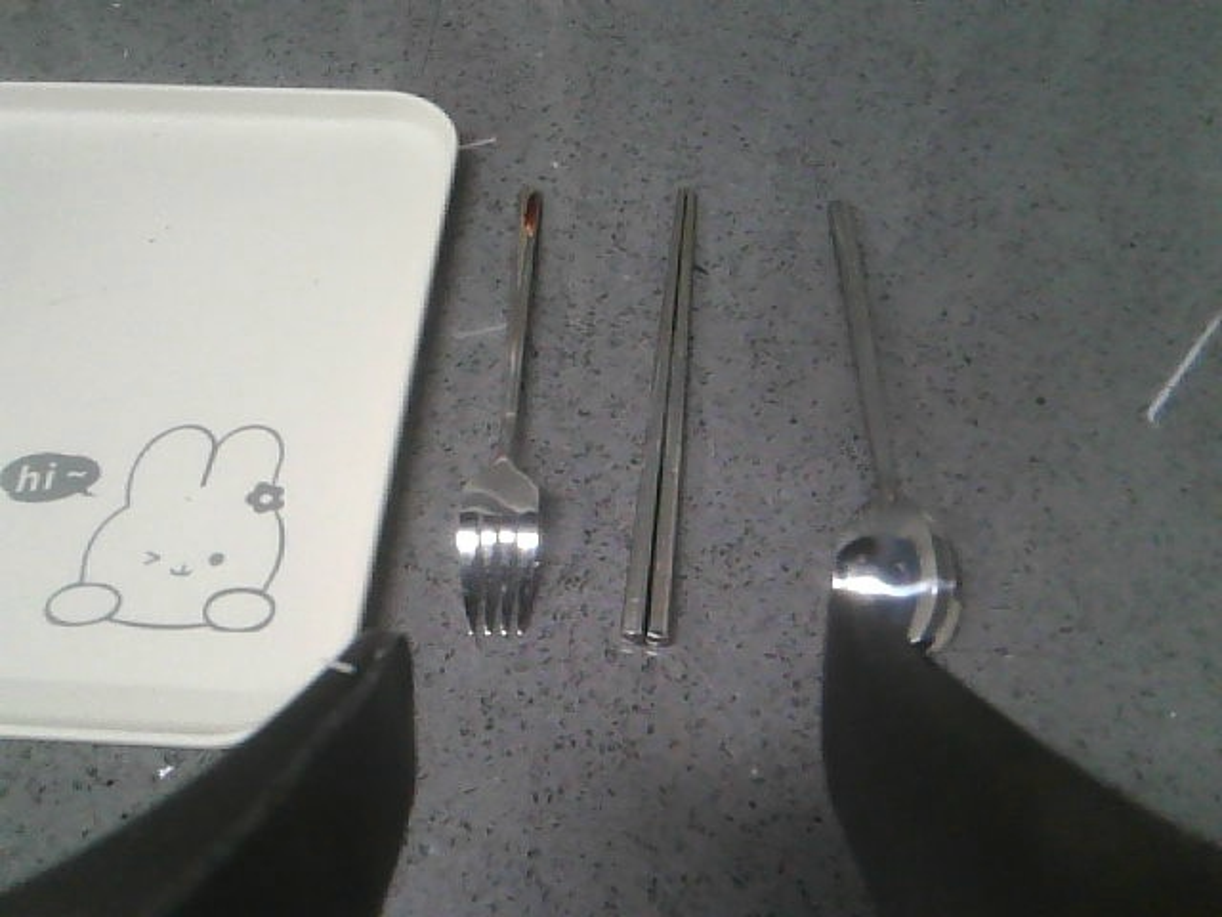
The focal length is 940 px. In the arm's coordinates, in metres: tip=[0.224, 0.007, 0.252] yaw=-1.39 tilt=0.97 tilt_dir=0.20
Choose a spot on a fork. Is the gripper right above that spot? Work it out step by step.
Fork: pixel (499, 507)
Going straight down, the gripper lands at: (654, 896)
Gap right in the picture ≈ -0.043 m
Gap up in the picture ≈ 0.109 m
Picture right, in the arm's axes = (cos(yaw), sin(yaw)) = (cos(-1.39), sin(-1.39)) = (0.180, -0.984)
Picture up, in the arm's axes = (-sin(yaw), cos(yaw)) = (0.984, 0.180)
Move = gap right × picture right + gap up × picture up = -0.043 × (0.180, -0.984) + 0.109 × (0.984, 0.180) = (0.100, 0.062) m
New position = tip + move = (0.224, 0.007) + (0.100, 0.062) = (0.324, 0.069) m
Length of the move = √(0.100² + 0.062²) = 0.118 m
Lined up (within 0.02 m)? 0.118 ≥ 0.02, so no
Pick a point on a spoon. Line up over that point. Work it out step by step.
Spoon: pixel (898, 564)
Going straight down, the gripper lands at: (654, 896)
Gap right in the picture ≈ 0.076 m
Gap up in the picture ≈ 0.088 m
Picture right, in the arm's axes = (cos(yaw), sin(yaw)) = (cos(-1.39), sin(-1.39)) = (0.180, -0.984)
Picture up, in the arm's axes = (-sin(yaw), cos(yaw)) = (0.984, 0.180)
Move = gap right × picture right + gap up × picture up = 0.076 × (0.180, -0.984) + 0.088 × (0.984, 0.180) = (0.100, -0.059) m
New position = tip + move = (0.224, 0.007) + (0.100, -0.059) = (0.324, -0.052) m
Length of the move = √(0.100² + (-0.059)²) = 0.116 m
Lined up before moving (within 0.02 m)? 0.116 ≥ 0.02, so no
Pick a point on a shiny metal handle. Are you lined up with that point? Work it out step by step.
Shiny metal handle: pixel (842, 214)
Going straight down, the gripper lands at: (654, 896)
Gap right in the picture ≈ 0.083 m
Gap up in the picture ≈ 0.235 m
Picture right, in the arm's axes = (cos(yaw), sin(yaw)) = (cos(-1.39), sin(-1.39)) = (0.180, -0.984)
Picture up, in the arm's axes = (-sin(yaw), cos(yaw)) = (0.984, 0.180)
Move = gap right × picture right + gap up × picture up = 0.083 × (0.180, -0.984) + 0.235 × (0.984, 0.180) = (0.246, -0.039) m
New position = tip + move = (0.224, 0.007) + (0.246, -0.039) = (0.470, -0.032) m
Length of the move = √(0.246² + (-0.039)²) = 0.249 m
Lined up (within 0.02 m)? 0.249 ≥ 0.02, so no
